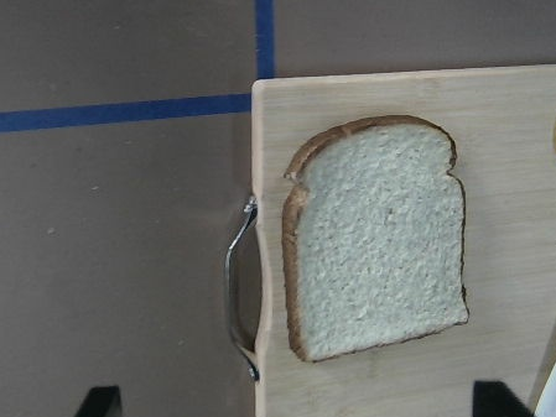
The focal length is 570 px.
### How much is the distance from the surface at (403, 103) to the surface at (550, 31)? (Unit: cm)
10.5 cm

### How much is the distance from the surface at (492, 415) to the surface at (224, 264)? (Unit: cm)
21.2 cm

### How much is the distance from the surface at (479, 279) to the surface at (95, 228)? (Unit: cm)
23.4 cm

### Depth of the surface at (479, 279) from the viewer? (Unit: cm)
36.4 cm

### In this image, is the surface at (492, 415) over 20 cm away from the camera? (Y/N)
N

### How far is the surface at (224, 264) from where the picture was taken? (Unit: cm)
33.2 cm

